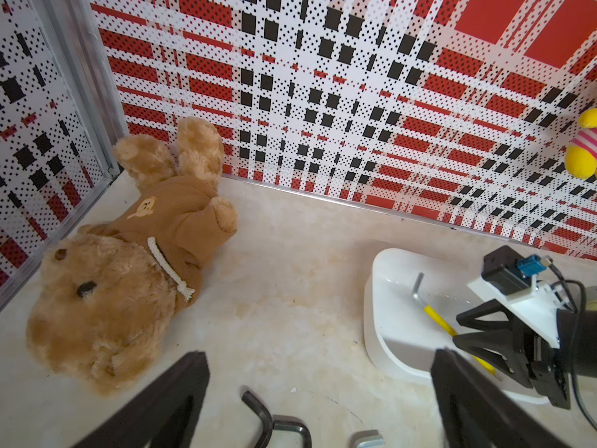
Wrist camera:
How far is the brown teddy bear from the end of the gripper fingers? Measure in centimetres.
22.8
